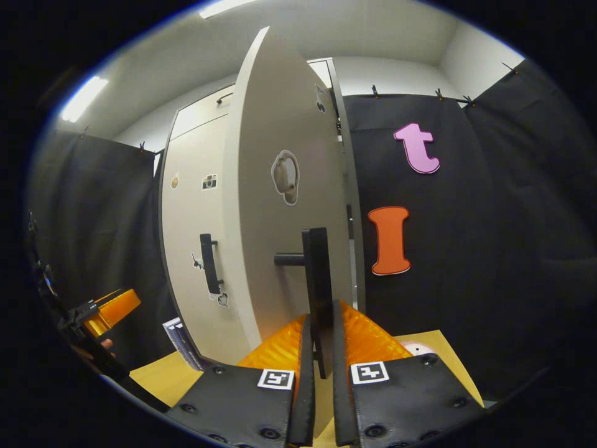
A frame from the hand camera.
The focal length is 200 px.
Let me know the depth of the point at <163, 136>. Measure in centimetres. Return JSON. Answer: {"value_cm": 142.7}
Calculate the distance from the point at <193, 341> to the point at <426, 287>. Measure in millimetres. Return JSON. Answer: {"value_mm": 977}
